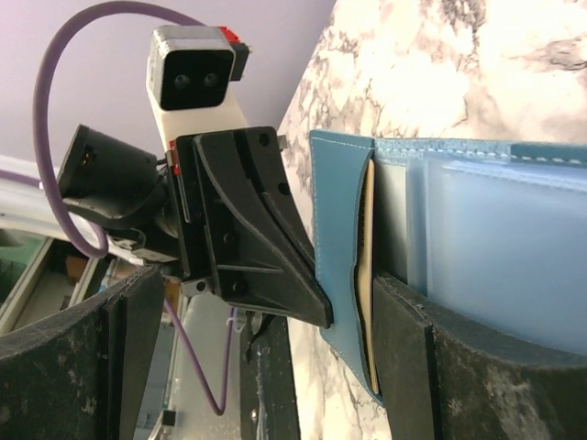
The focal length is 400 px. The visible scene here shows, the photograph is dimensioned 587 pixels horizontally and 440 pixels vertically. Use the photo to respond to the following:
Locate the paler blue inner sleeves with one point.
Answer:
(526,248)

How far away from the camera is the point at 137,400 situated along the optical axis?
0.388 feet

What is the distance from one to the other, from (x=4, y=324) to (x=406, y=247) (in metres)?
2.98

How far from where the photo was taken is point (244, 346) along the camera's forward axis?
1.635 ft

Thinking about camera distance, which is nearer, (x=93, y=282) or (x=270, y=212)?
(x=270, y=212)

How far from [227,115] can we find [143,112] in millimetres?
488

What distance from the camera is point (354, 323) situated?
0.542 feet

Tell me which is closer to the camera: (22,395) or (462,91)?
(22,395)

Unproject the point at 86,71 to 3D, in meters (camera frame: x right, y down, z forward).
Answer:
(-0.333, -0.239, 0.621)

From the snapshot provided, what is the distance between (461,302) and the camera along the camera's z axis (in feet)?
0.38

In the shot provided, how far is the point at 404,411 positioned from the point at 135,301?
81 millimetres

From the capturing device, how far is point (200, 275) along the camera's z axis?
0.24 metres

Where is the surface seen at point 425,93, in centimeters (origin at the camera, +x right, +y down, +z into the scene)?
(9.2, -8.9, 28.5)

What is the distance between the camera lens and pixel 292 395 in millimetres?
345

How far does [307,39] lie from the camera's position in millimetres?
630

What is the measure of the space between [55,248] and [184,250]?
310.3 centimetres

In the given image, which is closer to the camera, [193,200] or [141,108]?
[193,200]

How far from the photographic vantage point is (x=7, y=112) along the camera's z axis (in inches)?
24.88
